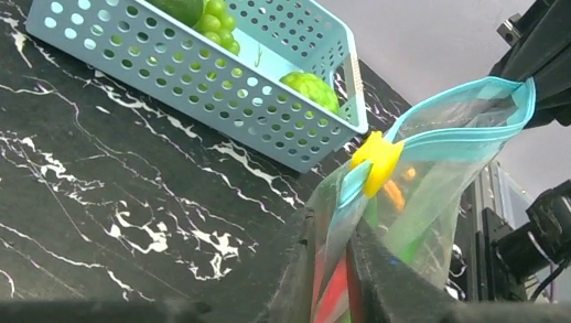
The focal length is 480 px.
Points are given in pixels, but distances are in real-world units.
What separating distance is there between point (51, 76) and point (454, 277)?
45.3cm

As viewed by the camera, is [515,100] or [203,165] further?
[203,165]

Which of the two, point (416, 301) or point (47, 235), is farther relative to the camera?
point (47, 235)

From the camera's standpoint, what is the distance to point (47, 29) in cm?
38.0

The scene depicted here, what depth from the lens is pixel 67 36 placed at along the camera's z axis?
38.3 centimetres

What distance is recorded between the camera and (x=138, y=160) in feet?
1.230

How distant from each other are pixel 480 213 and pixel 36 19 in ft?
1.998

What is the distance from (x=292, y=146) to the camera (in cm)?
45.3

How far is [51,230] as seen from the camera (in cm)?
30.2

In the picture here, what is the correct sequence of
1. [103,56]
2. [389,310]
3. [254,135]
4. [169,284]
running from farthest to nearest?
1. [254,135]
2. [103,56]
3. [169,284]
4. [389,310]

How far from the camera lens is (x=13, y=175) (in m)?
0.310

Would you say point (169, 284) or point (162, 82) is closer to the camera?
point (169, 284)

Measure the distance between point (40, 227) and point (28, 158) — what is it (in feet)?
0.168

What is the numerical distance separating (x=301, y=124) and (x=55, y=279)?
233mm

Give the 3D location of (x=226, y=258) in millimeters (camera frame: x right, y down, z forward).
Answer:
(-43, 73, 366)

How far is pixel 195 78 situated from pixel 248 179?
3.89 inches

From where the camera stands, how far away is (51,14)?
1.212 ft

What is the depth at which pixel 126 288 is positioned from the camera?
307 millimetres

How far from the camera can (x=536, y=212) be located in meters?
0.577

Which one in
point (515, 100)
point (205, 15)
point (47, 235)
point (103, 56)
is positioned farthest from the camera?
point (205, 15)

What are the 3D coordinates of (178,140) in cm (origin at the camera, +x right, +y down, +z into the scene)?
(-8.9, -1.8, 41.3)

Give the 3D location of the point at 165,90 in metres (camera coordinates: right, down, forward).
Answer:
(-0.099, -0.059, 0.414)

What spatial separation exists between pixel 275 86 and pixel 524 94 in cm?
21.0
